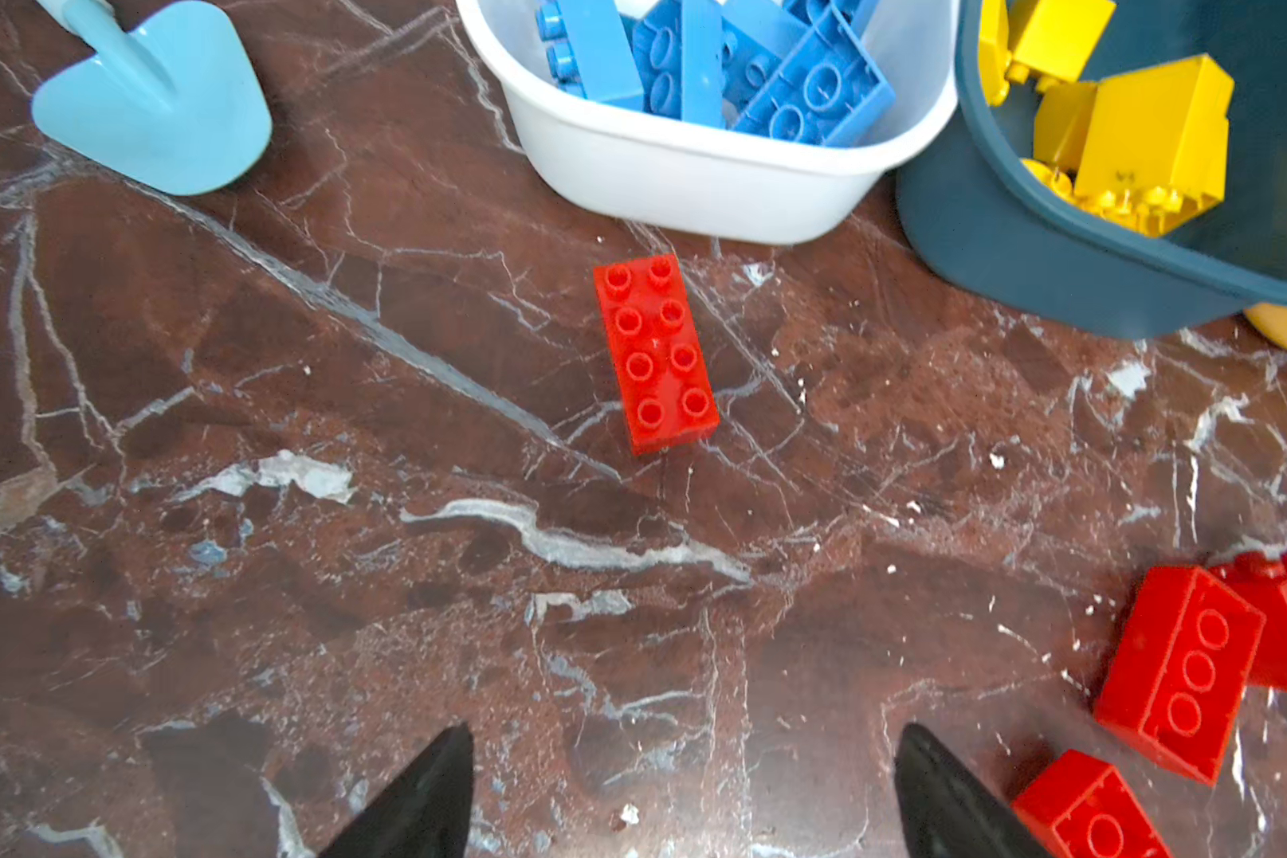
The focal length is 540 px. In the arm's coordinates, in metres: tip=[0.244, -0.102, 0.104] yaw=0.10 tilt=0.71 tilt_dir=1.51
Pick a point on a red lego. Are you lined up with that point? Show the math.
Red lego: at (640, 289)
Spot straight below the gripper: (637, 678)
Offset right in the image ~ -0.002 m
Offset up in the image ~ 0.128 m
Image right, in the arm's axes = (cos(yaw), sin(yaw)) = (cos(0.10), sin(0.10)) = (0.995, 0.100)
Image up, in the arm's axes = (-sin(yaw), cos(yaw)) = (-0.100, 0.995)
Move = offset right * image right + offset up * image up = -0.002 * (0.995, 0.100) + 0.128 * (-0.100, 0.995) = (-0.015, 0.127) m
Target = tip + move = (0.244, -0.102) + (-0.015, 0.127) = (0.229, 0.025) m
Distance to move = sqrt((-0.015)**2 + 0.127**2) = 0.128 m
Lined up (within 0.02 m)? 0.128 >= 0.02, so no
